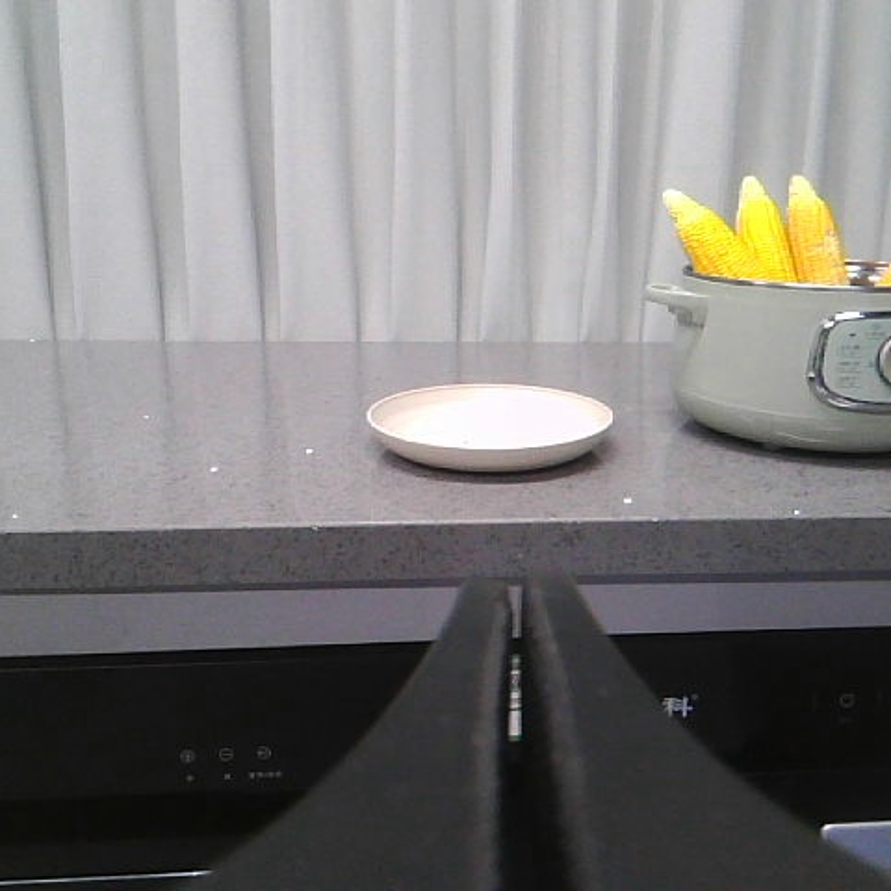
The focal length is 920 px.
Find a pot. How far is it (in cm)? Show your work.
Position in the image: (860, 366)
Edge pixels: (822, 286), (822, 450)
Size in the image = 450 - 286 = 164 px
Real size ≈ 12.2 cm
Depth = focal length · real size / size in the image = 920 · 12.2 / 164 = 68.4 cm
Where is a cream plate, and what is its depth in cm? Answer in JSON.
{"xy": [455, 426], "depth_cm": 75.4}
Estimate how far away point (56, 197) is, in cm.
112.4
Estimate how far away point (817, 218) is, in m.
0.838
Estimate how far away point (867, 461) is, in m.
0.706
